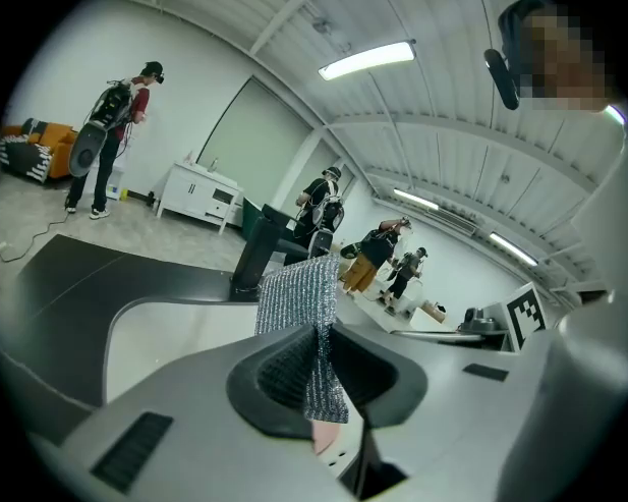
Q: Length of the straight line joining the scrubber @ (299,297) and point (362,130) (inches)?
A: Close to 133.2 inches.
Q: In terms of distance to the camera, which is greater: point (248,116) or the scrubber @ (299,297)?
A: The more distant is point (248,116).
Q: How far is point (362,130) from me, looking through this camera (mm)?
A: Roughly 2397 millimetres from the viewpoint.
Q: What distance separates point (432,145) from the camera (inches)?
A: I'd estimate 67.1 inches.
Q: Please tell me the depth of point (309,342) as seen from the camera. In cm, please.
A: Roughly 9.3 centimetres.
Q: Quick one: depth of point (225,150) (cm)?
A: Around 207.6 centimetres.
